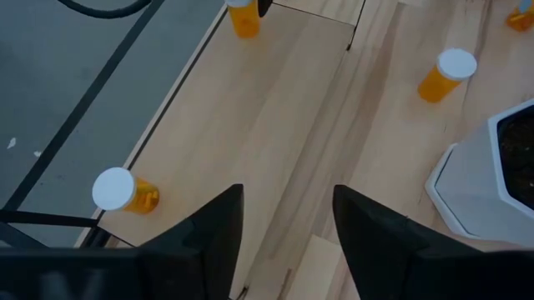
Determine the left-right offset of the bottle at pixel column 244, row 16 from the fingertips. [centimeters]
4.5 cm to the left.

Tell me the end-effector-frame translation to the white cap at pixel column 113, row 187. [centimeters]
17.0 cm to the left, then 7.2 cm down, then 15.0 cm forward.

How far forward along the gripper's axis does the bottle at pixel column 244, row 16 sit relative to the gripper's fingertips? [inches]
12.4 in.

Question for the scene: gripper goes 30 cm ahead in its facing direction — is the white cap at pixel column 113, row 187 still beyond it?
No.

